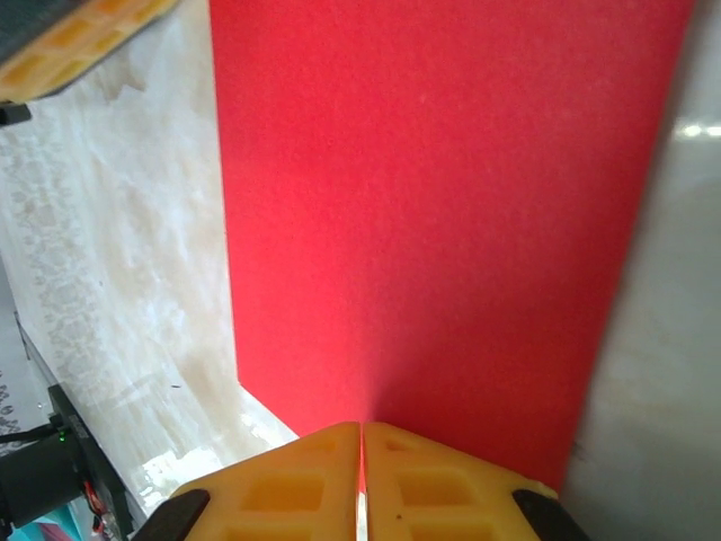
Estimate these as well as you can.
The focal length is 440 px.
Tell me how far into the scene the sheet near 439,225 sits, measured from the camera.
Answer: roughly 2.8in
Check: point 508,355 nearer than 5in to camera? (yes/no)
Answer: yes
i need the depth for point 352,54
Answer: roughly 2.9in
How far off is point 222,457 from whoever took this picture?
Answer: roughly 6.4in
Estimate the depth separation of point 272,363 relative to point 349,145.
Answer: roughly 1.5in
